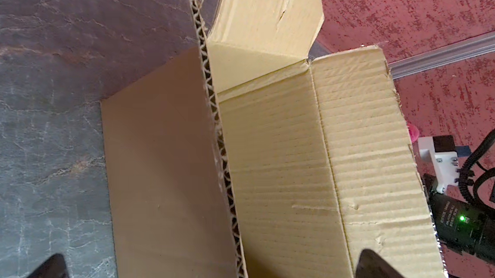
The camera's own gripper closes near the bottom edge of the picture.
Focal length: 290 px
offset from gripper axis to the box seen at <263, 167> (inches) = 2.2 to the right, then 4.0 down
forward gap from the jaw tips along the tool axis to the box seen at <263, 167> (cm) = 17.7
